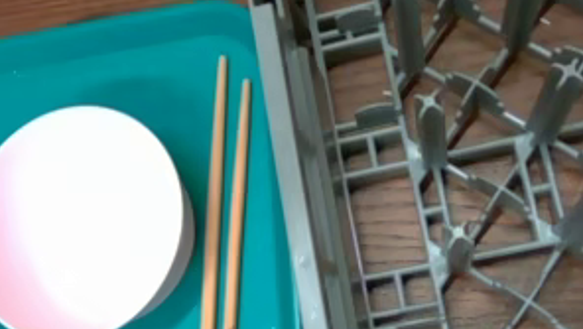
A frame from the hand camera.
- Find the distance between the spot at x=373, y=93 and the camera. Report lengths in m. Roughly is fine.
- Seen from the camera, the spot at x=373, y=93 lies at a depth of 0.35 m.
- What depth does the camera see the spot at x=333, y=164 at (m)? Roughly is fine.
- The camera sees the spot at x=333, y=164 at a depth of 0.33 m.
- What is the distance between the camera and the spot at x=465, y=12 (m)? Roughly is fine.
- From where the picture was taken, the spot at x=465, y=12 is about 0.34 m away.
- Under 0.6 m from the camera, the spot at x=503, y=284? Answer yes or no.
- Yes.
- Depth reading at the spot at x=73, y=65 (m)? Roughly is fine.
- From the viewpoint of this photo, the spot at x=73, y=65 is 0.40 m away.
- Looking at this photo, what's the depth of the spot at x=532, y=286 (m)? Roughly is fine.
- The z-distance from the camera to the spot at x=532, y=286 is 0.30 m.
